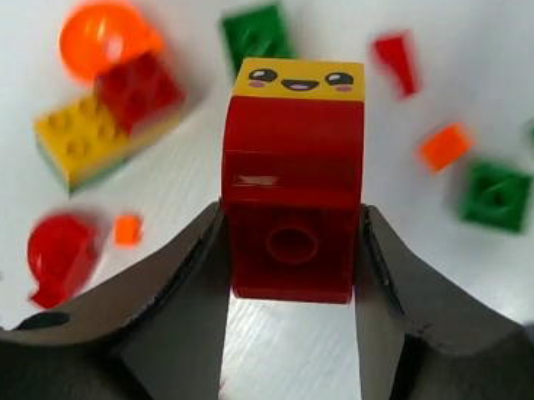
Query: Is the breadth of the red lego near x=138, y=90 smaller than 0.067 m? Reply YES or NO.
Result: YES.
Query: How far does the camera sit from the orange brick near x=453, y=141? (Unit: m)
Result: 0.292 m.
